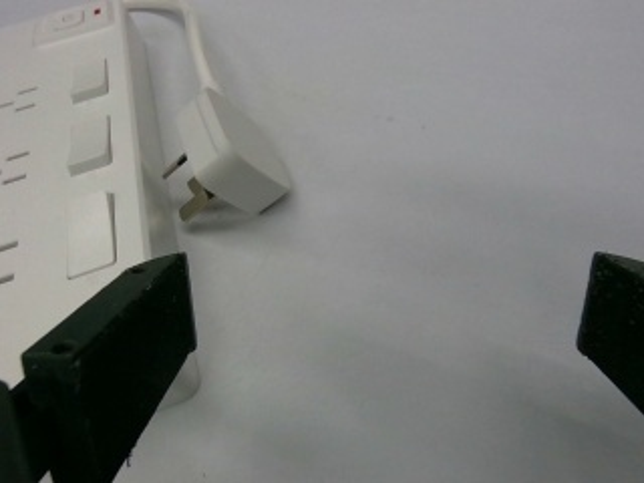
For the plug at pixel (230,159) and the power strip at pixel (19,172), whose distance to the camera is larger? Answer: The power strip.
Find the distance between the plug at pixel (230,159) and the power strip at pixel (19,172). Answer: 8.0 cm.
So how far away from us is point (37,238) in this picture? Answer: 13.6 cm.
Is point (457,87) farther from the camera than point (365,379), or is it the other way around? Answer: Point (457,87).
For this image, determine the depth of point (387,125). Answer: 17.9 cm.
